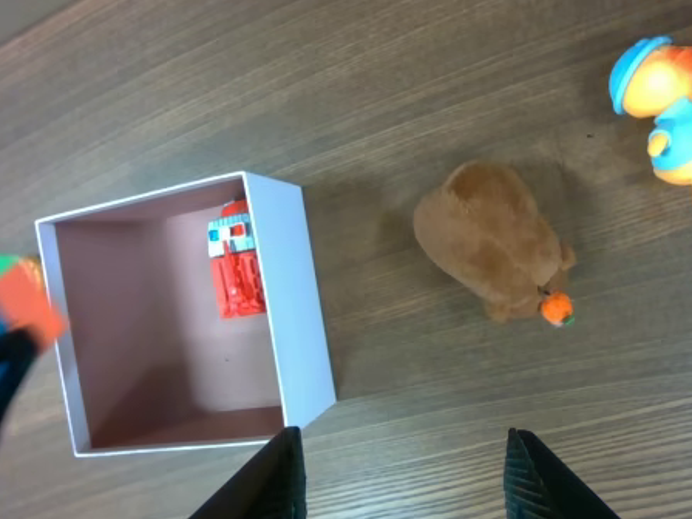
Q: A hand sweeping in sideways from the right side of the frame would come level with which one first, the red toy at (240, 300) or the plush?
A: the plush
Q: Were this image turned on its side clockwise, would the plush be shown above or below the red toy?
A: below
